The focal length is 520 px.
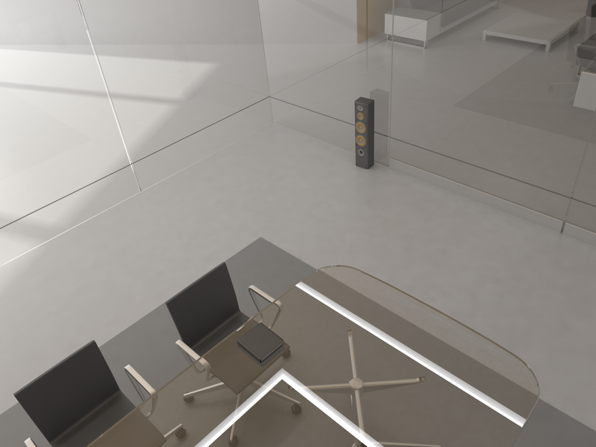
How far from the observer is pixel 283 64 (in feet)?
18.2

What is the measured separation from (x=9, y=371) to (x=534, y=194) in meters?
4.15

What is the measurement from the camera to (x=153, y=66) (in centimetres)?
480

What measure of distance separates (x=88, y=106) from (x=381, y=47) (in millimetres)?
2617

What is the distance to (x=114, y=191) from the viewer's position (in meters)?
5.00

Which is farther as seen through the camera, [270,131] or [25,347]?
[270,131]

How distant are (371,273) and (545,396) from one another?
4.76 feet

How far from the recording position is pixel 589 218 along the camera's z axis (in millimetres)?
3961

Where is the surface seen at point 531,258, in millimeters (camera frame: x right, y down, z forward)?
(1808, 268, 3993)

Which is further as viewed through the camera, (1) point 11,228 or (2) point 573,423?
(1) point 11,228

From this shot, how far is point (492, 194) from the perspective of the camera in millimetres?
4478

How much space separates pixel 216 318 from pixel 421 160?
8.79ft

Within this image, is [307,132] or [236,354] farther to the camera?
[307,132]

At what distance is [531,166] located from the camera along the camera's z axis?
4.09m

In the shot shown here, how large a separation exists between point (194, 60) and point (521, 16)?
2.99 metres

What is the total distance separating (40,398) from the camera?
2.50 m

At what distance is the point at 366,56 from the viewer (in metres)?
4.72

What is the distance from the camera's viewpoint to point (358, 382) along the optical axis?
94.4 inches

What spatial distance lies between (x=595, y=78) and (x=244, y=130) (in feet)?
11.8

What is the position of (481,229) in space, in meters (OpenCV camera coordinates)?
(1.53, 0.05, 4.32)

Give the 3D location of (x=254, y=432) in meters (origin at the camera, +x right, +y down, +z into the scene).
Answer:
(-0.19, 0.91, 2.25)

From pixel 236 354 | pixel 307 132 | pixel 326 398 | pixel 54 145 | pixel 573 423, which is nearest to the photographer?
pixel 326 398

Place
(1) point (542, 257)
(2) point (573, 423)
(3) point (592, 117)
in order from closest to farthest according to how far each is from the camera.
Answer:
(2) point (573, 423) → (3) point (592, 117) → (1) point (542, 257)
